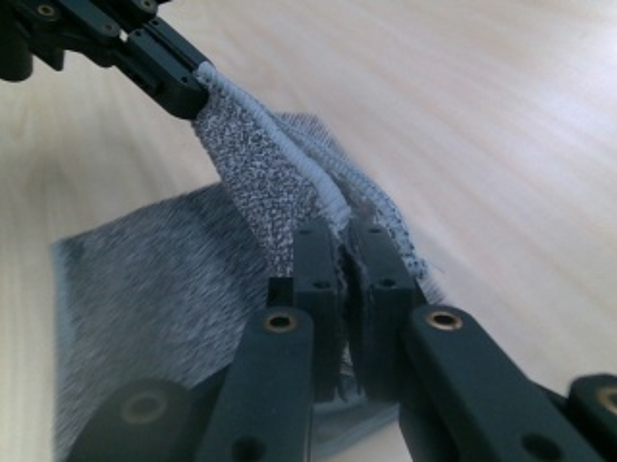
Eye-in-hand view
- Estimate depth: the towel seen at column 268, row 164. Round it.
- Roughly 15cm.
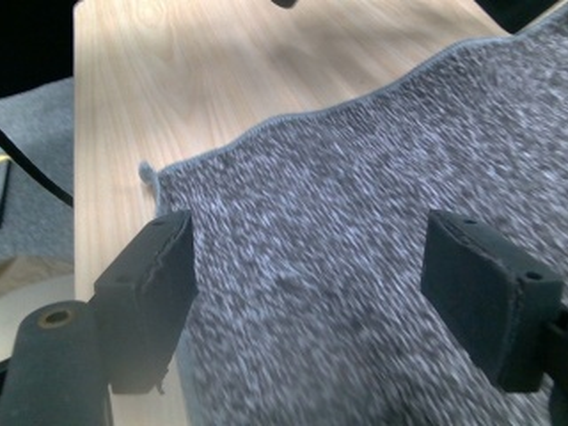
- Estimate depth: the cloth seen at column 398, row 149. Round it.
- Roughly 19cm.
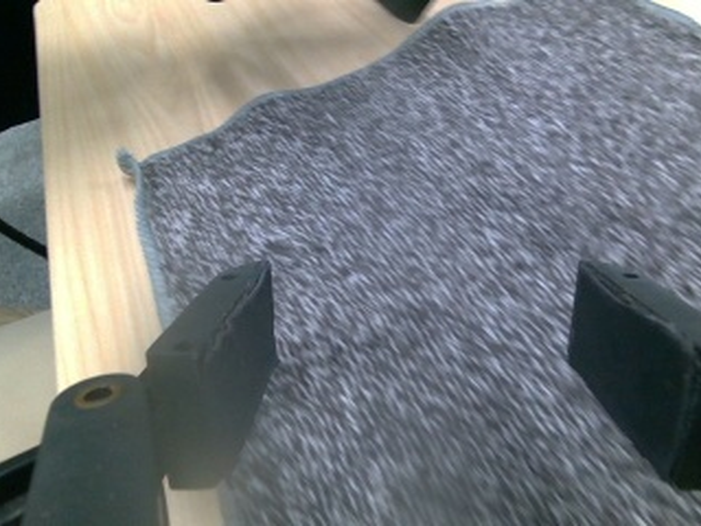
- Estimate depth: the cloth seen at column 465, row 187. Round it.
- Roughly 19cm.
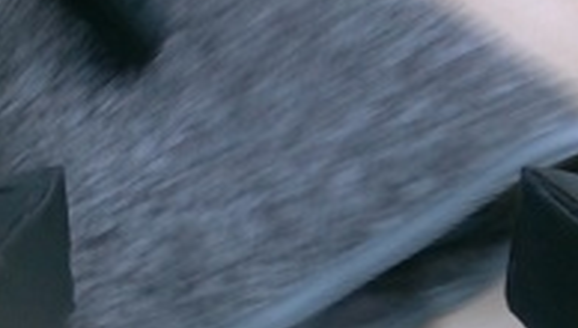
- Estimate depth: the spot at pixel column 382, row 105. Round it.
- Roughly 13cm.
